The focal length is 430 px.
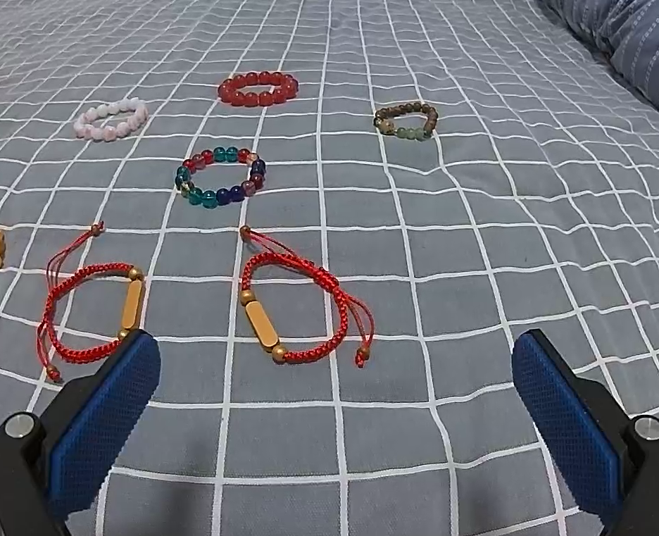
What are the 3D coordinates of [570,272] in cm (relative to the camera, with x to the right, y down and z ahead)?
(15.2, 0.7, 24.6)

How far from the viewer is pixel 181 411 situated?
0.587 feet

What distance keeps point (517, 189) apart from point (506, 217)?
0.04 m

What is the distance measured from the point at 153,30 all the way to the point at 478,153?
50.2 centimetres

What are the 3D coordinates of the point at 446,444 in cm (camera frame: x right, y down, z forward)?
(5.1, 8.0, 17.8)

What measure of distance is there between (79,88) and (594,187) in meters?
0.52

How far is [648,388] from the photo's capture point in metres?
0.19

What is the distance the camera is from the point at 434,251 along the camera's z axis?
25.4 centimetres

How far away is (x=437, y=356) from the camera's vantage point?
211 mm

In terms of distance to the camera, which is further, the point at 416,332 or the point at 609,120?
the point at 609,120

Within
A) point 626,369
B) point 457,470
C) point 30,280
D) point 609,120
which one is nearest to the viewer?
point 457,470

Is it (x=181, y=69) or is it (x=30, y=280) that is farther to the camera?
(x=181, y=69)

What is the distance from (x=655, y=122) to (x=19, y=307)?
63.8 centimetres

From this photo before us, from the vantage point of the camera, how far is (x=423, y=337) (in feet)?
0.72

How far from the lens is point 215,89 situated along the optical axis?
0.40 m

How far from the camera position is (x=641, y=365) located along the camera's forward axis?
198 mm

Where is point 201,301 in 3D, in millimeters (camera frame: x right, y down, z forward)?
(-67, 18, 221)

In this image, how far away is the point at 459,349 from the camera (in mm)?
214

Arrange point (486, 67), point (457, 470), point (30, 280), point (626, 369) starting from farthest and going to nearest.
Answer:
point (486, 67)
point (30, 280)
point (626, 369)
point (457, 470)

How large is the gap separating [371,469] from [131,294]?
149 millimetres

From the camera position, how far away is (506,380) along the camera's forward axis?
20.0 cm

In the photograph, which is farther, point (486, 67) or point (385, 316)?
point (486, 67)

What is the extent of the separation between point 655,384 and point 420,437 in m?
0.14
